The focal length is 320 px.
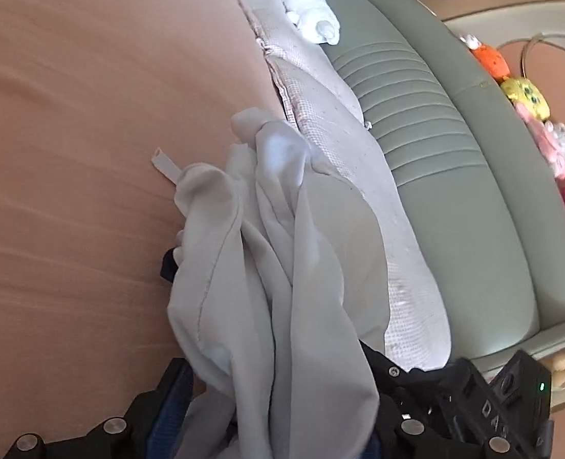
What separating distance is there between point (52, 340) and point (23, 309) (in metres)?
0.017

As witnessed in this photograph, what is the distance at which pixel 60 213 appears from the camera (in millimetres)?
122

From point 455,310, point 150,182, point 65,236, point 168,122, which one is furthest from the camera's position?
point 455,310

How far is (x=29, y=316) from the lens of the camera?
0.299 ft

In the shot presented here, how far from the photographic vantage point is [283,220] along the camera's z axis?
131 millimetres

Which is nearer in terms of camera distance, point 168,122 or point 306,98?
point 168,122

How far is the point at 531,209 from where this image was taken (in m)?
0.694

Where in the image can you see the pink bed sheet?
(11, 188)

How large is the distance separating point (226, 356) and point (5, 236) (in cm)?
10.2

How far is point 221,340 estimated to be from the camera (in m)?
0.091

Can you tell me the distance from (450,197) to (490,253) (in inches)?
6.95

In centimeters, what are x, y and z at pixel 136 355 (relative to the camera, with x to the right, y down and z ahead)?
(-6.7, 5.6, 12.7)

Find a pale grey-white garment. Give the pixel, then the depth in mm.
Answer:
[267, 301], 110 mm

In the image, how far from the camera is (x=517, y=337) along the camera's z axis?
608mm

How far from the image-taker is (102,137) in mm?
162

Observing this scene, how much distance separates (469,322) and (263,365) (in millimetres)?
765

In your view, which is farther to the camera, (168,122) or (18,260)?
(168,122)

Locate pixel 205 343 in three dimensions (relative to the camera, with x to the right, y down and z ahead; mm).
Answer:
(-23, 34, 91)

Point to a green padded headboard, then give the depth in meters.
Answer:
(446,137), 0.797 meters

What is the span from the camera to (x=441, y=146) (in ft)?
2.605
